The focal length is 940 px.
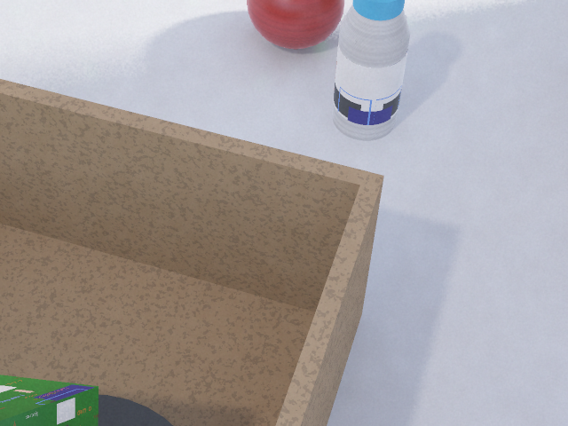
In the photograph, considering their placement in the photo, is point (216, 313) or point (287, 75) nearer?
point (216, 313)

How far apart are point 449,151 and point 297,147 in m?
0.098

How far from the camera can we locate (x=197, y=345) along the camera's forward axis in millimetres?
512

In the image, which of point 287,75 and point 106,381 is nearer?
point 106,381

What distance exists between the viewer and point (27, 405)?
319 millimetres

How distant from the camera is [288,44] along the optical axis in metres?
0.641

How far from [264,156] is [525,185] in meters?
0.220

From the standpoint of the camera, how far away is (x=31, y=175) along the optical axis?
0.510 metres

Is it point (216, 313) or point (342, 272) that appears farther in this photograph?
point (216, 313)

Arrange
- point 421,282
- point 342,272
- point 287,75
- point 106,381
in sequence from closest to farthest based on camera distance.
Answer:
point 342,272 → point 106,381 → point 421,282 → point 287,75

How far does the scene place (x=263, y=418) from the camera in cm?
48.6

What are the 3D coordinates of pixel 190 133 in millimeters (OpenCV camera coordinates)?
(-45, -38, 449)

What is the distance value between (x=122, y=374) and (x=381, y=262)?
0.162 m

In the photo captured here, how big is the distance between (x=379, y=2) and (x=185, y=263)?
0.182 meters

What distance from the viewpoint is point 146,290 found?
53.3 cm

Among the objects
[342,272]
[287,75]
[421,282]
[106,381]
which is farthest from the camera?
[287,75]

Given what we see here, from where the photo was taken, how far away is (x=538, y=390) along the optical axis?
504 millimetres

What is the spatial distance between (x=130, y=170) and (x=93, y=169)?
22 mm

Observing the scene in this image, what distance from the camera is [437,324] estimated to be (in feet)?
1.732

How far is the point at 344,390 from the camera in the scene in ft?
1.646

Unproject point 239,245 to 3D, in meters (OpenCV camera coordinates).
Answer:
(-0.024, 0.017, 0.500)

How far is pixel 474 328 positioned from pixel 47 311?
23.7cm

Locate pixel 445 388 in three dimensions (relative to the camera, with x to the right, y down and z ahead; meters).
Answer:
(0.086, 0.093, 0.504)
